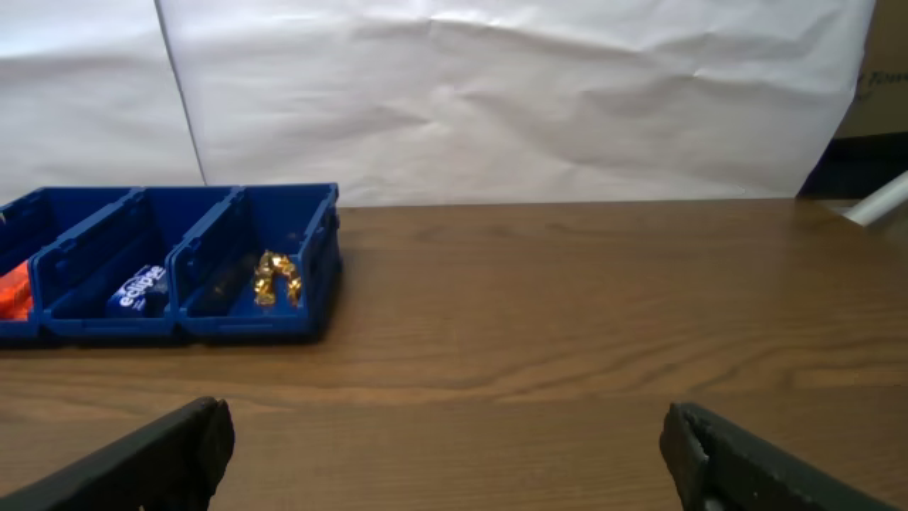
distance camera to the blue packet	388mm
